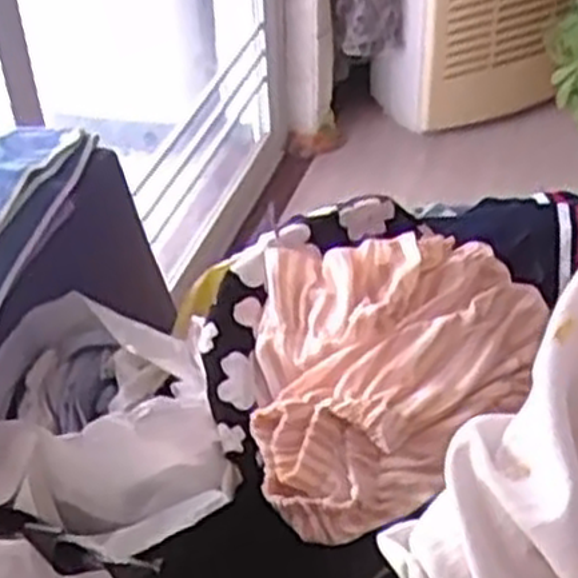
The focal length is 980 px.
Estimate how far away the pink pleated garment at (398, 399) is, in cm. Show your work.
Edge pixels: (373, 239), (373, 532)
True size: about 25.7 cm
Apparent size = 532 - 239 = 293 px
Distance from the camera = focal length * true size / apparent size = 980 * 25.7 / 293 = 86.0 cm
